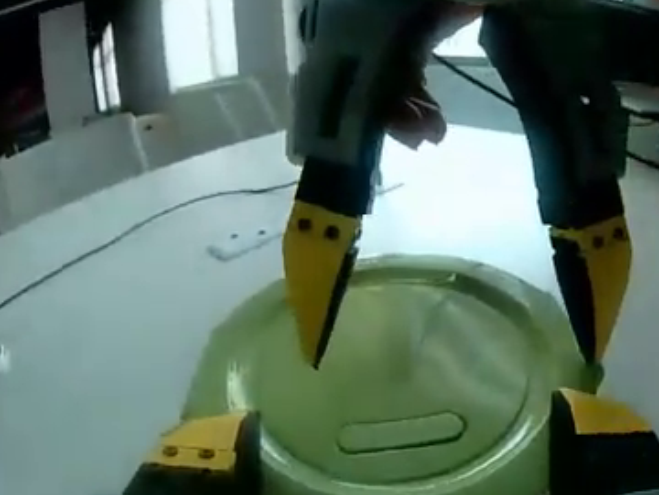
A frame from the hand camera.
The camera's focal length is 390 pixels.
Q: how far away is the spot at (548, 8) from the camera in this shot
A: About 94 millimeters.
Q: Please tell me the depth of the white power strip @ (244, 241) as seen from the camera.
A: About 441 millimeters.
Q: Who is nearer to the camera, the spot at (246, 162) or the white table @ (74, 365)?
A: The white table @ (74, 365).
Q: camera to the spot at (319, 70) distance pls
A: About 111 millimeters.
